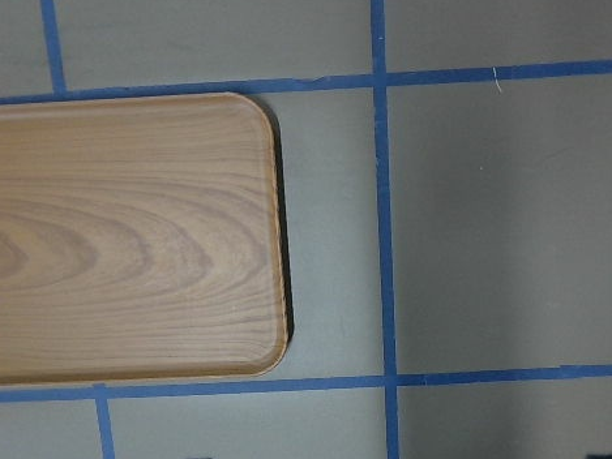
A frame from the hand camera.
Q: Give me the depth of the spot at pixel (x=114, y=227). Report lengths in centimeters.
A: ~49 centimeters.
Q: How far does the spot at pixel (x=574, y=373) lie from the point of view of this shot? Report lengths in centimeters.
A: ~47 centimeters.
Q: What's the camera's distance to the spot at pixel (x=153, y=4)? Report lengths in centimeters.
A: ~46 centimeters.
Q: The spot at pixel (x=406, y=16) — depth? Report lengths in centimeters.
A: ~44 centimeters.
